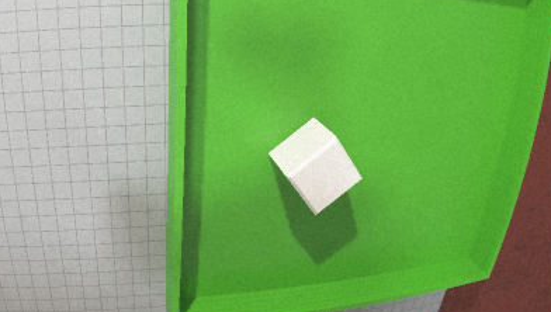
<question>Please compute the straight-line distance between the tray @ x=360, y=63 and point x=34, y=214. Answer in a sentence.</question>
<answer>From the tray @ x=360, y=63 to point x=34, y=214 it is 0.155 metres.</answer>
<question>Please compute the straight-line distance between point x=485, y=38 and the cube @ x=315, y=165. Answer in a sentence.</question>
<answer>From point x=485, y=38 to the cube @ x=315, y=165 it is 0.115 metres.</answer>
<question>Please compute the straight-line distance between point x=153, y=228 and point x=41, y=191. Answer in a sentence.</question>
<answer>From point x=153, y=228 to point x=41, y=191 it is 0.052 metres.</answer>
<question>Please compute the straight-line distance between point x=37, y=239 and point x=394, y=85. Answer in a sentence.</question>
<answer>From point x=37, y=239 to point x=394, y=85 it is 0.174 metres.</answer>
